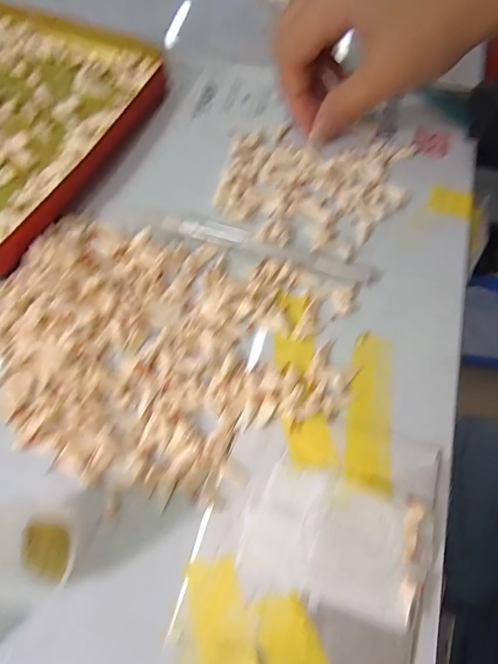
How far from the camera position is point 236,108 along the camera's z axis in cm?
29.9

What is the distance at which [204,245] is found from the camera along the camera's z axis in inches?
9.35

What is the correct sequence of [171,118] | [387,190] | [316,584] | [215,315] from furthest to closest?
[171,118]
[387,190]
[215,315]
[316,584]

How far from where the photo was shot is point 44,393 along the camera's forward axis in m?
0.202

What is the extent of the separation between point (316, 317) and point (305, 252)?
0.129 feet

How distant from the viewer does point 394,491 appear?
16.4 centimetres

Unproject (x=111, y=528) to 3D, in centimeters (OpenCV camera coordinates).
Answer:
(-5.6, 8.2, 17.1)

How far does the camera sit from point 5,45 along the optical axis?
0.338 m

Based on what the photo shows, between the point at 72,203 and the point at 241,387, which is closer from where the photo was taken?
the point at 241,387

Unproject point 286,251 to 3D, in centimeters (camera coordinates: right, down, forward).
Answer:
(2.1, -4.2, 23.0)

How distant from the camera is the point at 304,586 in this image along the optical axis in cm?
15.0

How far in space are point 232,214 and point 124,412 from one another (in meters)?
0.126

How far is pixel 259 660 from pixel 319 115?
0.277m

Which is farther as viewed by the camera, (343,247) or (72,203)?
(72,203)

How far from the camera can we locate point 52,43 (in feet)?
1.093

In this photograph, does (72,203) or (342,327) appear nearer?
(342,327)

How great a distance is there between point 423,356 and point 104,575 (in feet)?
0.567

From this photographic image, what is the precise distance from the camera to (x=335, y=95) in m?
0.248

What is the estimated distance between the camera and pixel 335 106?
9.87 inches

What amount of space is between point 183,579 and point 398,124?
0.932 ft

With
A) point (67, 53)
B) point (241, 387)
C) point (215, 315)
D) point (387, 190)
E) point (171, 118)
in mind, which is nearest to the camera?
point (241, 387)

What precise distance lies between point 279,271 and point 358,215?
0.060m

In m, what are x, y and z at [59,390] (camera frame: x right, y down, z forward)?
(-0.085, 0.029, 0.201)
